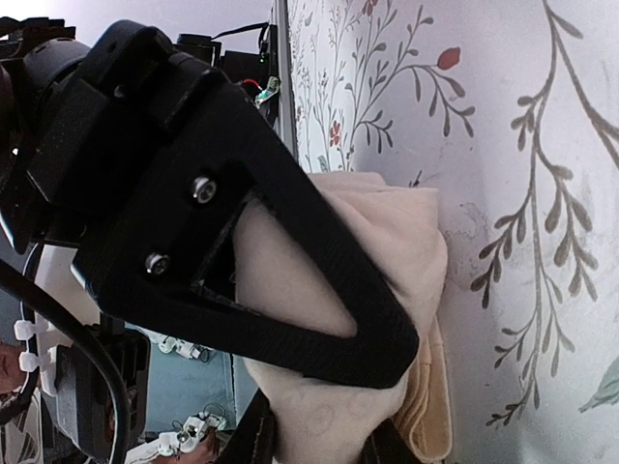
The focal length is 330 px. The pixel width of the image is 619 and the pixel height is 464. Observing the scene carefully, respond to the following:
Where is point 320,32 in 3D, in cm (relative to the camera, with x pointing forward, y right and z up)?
(21.6, 0.7, 14.7)

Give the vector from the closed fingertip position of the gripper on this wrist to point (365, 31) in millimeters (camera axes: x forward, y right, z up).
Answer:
(51, 26, 153)

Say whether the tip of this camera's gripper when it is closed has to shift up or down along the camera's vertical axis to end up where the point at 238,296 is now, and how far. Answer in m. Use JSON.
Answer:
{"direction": "up", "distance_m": 0.036}

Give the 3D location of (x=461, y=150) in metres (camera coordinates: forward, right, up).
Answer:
(0.085, 0.042, 0.022)

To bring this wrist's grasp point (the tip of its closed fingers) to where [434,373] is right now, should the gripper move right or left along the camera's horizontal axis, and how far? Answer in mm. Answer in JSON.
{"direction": "right", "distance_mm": 35}

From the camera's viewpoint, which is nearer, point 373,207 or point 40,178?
point 40,178

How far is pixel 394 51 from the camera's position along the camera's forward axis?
11.9cm

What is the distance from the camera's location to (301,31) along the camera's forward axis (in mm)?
275

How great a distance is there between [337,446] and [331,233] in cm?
5.2

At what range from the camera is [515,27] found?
61mm

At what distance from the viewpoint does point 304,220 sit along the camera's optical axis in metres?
0.073

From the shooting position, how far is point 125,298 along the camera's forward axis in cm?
6.5

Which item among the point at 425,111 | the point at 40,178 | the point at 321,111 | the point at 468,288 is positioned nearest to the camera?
the point at 40,178

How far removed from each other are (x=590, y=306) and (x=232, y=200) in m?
0.079

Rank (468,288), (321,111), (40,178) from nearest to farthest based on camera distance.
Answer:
(40,178) → (468,288) → (321,111)

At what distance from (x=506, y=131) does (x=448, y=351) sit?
0.061m

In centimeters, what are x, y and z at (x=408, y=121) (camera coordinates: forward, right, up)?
(11.0, 3.5, 3.9)

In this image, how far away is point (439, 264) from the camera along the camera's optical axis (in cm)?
8.6

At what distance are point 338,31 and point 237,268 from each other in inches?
6.80

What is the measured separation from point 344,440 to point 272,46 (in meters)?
0.445

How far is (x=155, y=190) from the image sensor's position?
0.213ft

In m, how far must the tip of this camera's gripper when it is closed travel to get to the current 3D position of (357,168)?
0.100

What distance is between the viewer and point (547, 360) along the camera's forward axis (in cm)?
5.3

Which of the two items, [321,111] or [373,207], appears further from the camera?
[321,111]

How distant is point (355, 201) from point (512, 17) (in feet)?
0.219

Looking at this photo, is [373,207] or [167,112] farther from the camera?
[373,207]

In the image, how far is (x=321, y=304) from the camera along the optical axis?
0.075 m
